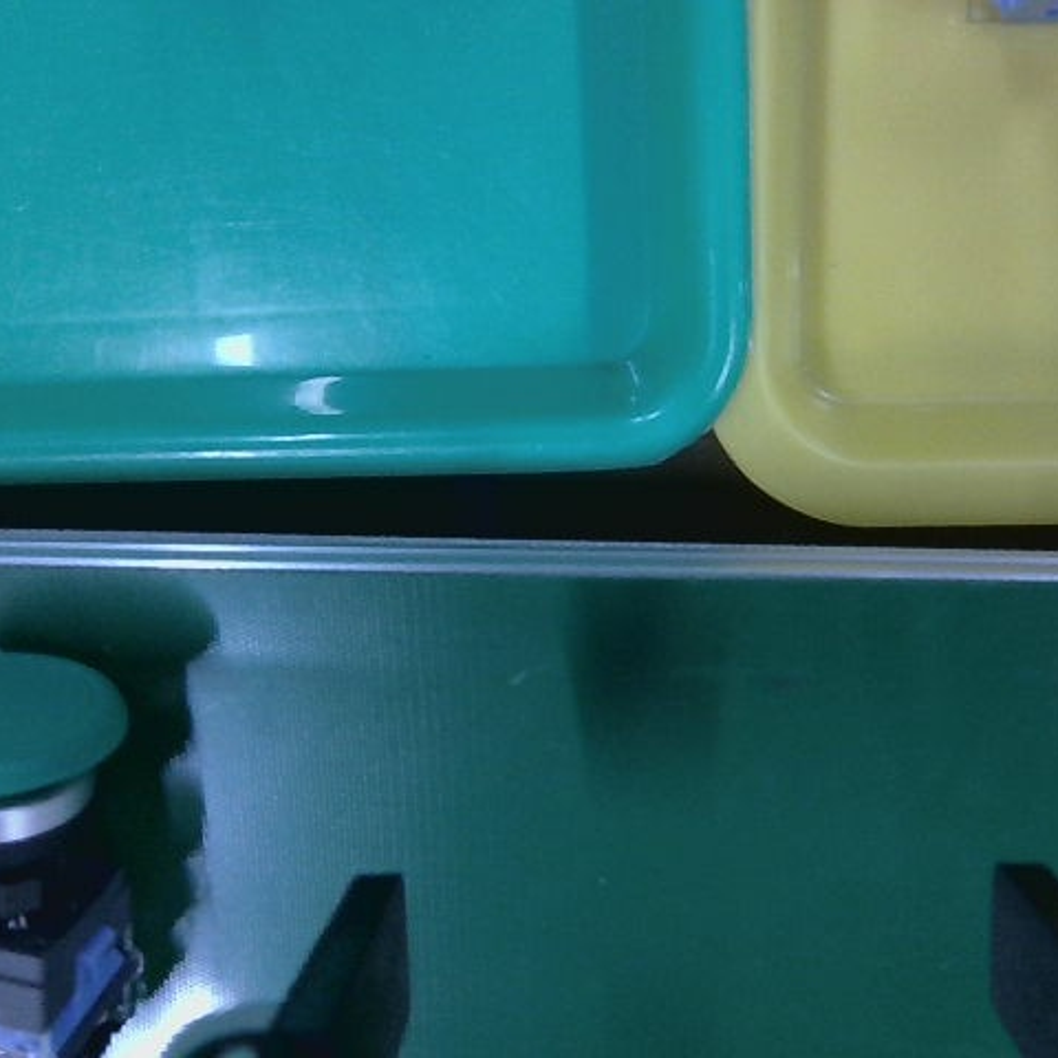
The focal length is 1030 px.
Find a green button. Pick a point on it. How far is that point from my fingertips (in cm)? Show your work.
Where the fingertips would meet: pixel (692, 898), depth: about 16.0 cm
Green button: pixel (3, 726), depth: about 17.9 cm
Forward = object depth - fingertip depth = 17.9 - 16.0 = 1.9 cm
Right of the fingertips: about -11.9 cm
Down from the fingertips: about -2.3 cm
Distance = sqrt(forward^2 + right^2 + down^2) = sqrt(1.9^2 + (-11.9)^2 + (-2.3)^2) = 12.3 cm
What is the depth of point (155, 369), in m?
0.238
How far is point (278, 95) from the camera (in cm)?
22.5
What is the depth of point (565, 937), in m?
0.188
